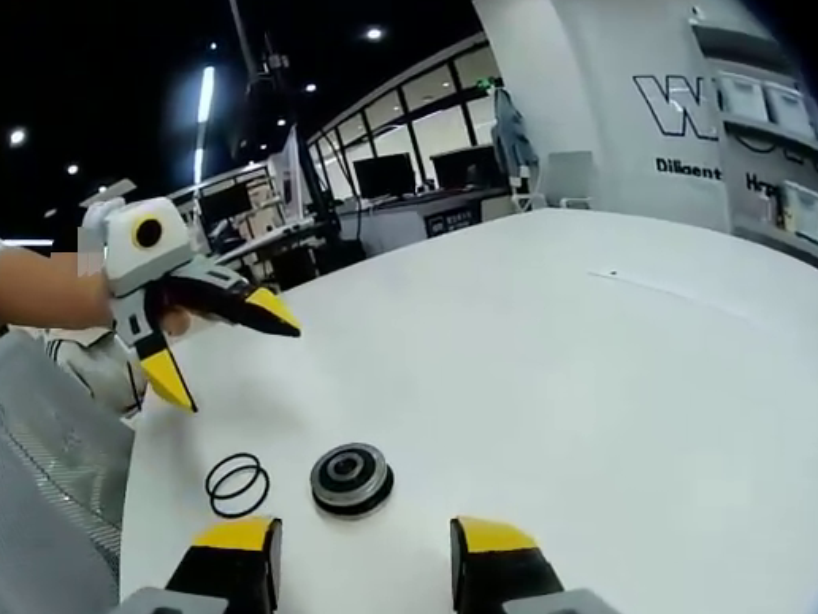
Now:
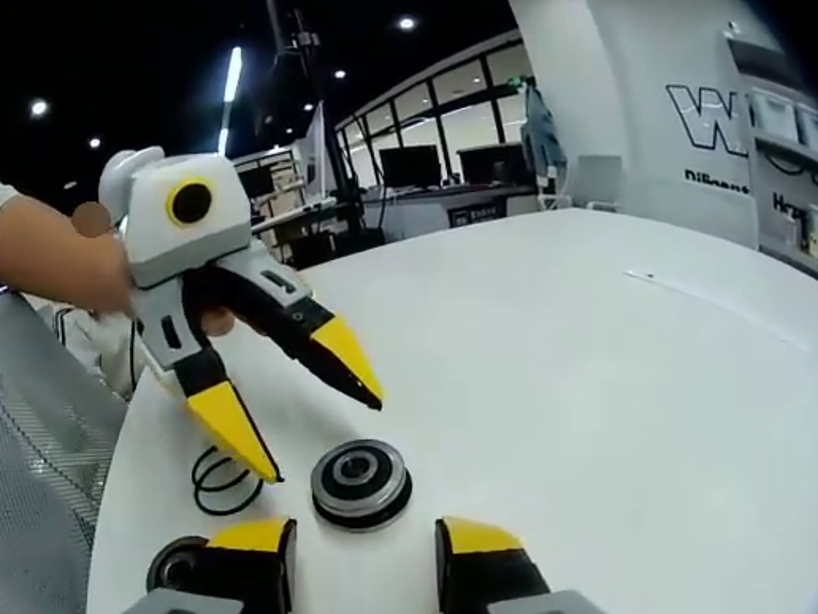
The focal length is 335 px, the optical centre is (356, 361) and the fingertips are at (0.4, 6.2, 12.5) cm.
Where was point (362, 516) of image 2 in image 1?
[353, 504]
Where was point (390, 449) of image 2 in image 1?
[374, 450]
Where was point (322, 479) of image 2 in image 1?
[319, 477]
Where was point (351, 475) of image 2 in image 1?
[342, 472]
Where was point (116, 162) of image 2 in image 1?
[93, 210]
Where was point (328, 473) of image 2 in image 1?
[324, 472]
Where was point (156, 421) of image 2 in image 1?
[167, 435]
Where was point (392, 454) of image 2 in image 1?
[375, 453]
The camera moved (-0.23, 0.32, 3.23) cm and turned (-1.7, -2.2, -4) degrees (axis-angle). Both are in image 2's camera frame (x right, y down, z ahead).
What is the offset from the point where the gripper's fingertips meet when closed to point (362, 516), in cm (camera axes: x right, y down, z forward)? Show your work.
Match in image 1: (353, 504)
Lens distortion: small
Without the rotation = (353, 504) rotated by (1.7, 2.2, 4) degrees = (356, 492)
Parallax in y = 492 - 516 = -24 px
Pixels from centre = 492 - 361 = 131 px
Depth = (focal length * move down - pixels from centre * move ahead) / parallax = (335 * 0.32 - 131 * 3.23) / (-24) = (107.2 - 423.13) / (-24) = -315.93 / (-24) = 13.2 cm
Right of the camera: about 0.2 cm
Down from the camera: about 6.6 cm
From the fingertips = (right, down, depth) - fingertips = (0.2, 6.6, 13.2) - (0.4, 6.2, 12.5) = (-0.2, 0.4, 0.7) cm
Between the fingers? maybe
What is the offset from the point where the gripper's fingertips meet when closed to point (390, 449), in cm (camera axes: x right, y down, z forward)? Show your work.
Match in image 1: (374, 450)
Lens distortion: small
Without the rotation = (374, 450) rotated by (1.7, 2.2, 4) degrees = (381, 441)
Parallax in x = 381 - 390 = -9 px, too small to triangulate
Estimated depth: about 14.6 cm
Right of the camera: about 1.5 cm
Down from the camera: about 4.0 cm
From the fingertips = (right, down, depth) - fingertips = (1.5, 4.0, 14.6) - (0.4, 6.2, 12.5) = (1.1, -2.2, 2.1) cm
Between the fingers? no
